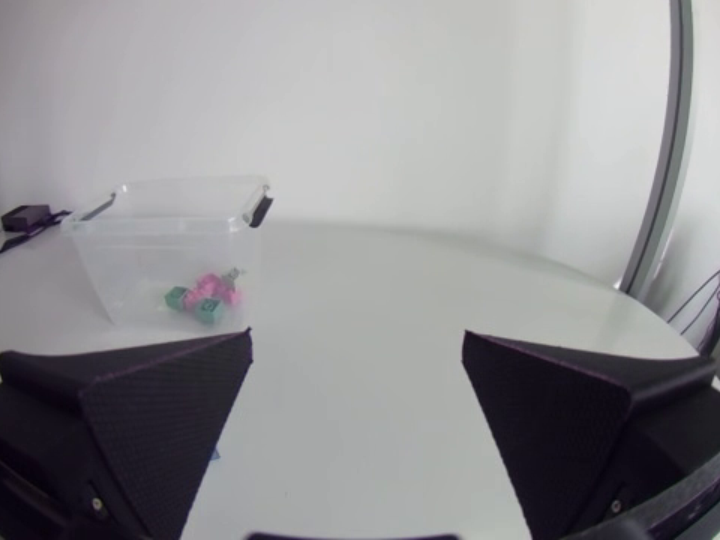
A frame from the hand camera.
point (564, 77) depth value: 570 millimeters
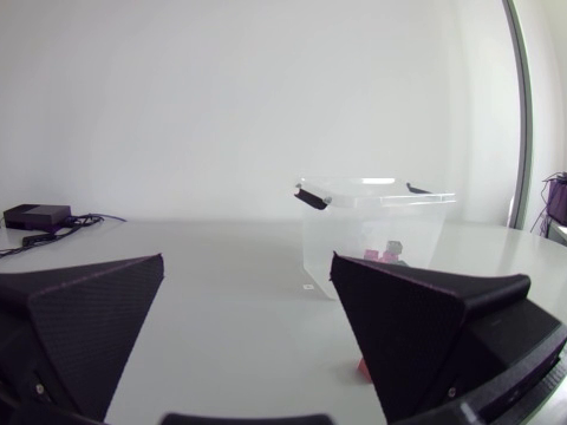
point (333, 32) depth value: 702 millimeters
